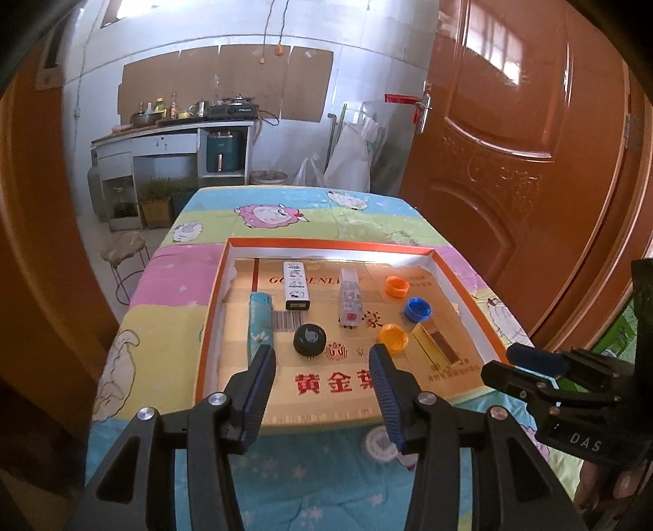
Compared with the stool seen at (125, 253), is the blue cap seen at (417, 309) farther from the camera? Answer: No
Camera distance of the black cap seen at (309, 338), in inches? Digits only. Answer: 8.7
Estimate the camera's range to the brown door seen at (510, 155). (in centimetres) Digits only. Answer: 48.1
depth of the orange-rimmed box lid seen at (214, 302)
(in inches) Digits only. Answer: 8.8
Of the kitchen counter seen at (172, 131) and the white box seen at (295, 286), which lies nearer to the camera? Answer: white box
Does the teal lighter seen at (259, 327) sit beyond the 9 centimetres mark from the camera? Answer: Yes
